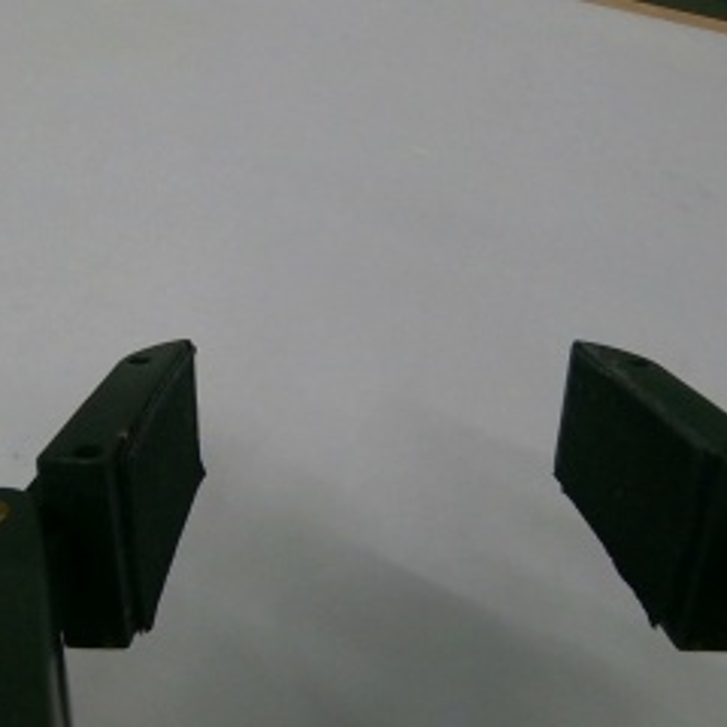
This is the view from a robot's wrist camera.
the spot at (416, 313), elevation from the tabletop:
0.0 cm.
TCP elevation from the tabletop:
2.5 cm.
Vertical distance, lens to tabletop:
11.4 cm.
